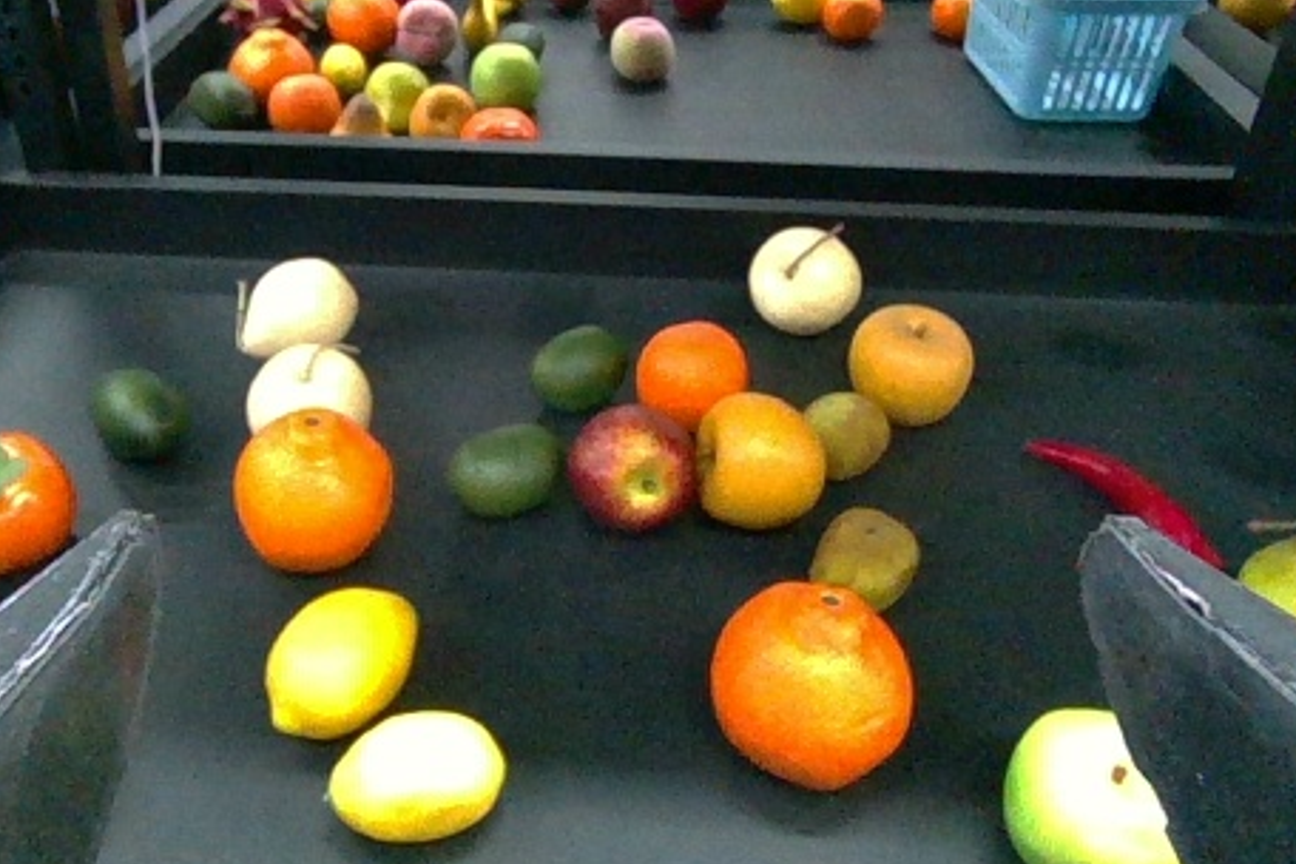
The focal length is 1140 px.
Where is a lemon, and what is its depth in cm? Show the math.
Location: (342, 660)
Edges: (265, 663), (413, 663)
Apparent size = 413 − 265 = 148 px
True size ≈ 8.0 cm
Distance from the camera = focal length × true size ÷ apparent size = 1140 × 8.0 ÷ 148 = 61.6 cm
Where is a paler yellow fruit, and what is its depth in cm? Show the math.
Location: (416, 774)
Edges: (328, 778), (504, 778)
Apparent size = 504 − 328 = 176 px
True size ≈ 8.7 cm
Distance from the camera = focal length × true size ÷ apparent size = 1140 × 8.7 ÷ 176 = 56.4 cm
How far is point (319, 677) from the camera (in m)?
0.593
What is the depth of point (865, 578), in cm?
66.1
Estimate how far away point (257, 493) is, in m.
0.688
